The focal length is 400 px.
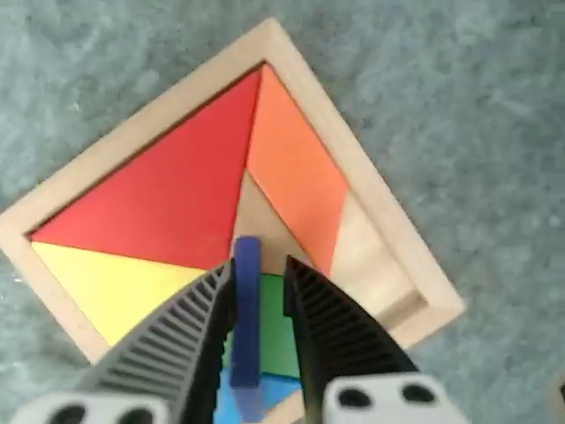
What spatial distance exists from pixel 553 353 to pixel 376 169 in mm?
94

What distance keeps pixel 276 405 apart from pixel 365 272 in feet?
0.19

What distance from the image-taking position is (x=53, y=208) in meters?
0.13

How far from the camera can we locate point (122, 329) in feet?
0.45

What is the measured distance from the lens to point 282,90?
11.9cm

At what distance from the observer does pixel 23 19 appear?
0.12 meters

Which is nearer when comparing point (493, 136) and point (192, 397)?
point (192, 397)

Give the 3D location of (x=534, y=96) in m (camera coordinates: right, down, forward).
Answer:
(0.077, -0.033, 0.120)

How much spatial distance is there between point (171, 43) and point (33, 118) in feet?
0.17

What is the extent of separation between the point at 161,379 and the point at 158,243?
2.30 inches

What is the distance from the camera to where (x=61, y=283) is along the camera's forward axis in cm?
13.3

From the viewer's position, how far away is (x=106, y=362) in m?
0.08

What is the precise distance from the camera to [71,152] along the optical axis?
0.13 metres

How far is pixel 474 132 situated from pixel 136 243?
0.367 ft

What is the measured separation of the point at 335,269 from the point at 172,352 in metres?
0.07

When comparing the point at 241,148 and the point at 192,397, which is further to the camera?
the point at 241,148

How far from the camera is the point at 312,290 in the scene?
107 millimetres

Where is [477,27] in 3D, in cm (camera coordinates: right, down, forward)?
(5.8, -5.2, 11.5)

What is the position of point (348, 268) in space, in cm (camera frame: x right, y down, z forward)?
(2.5, 2.0, 13.4)

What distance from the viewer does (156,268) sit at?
0.13 meters
